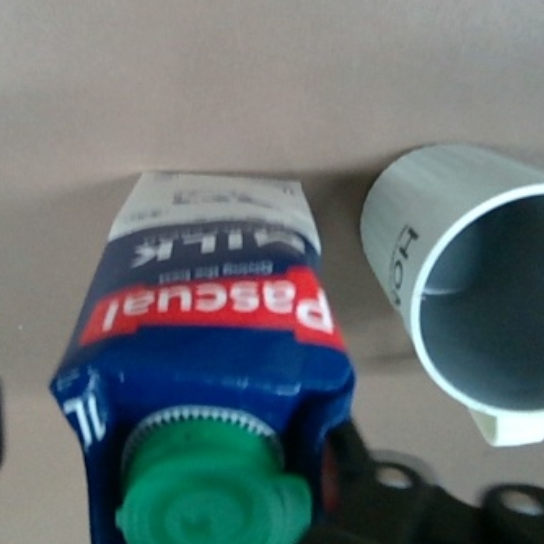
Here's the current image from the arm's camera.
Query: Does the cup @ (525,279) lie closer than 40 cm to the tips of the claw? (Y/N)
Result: Y
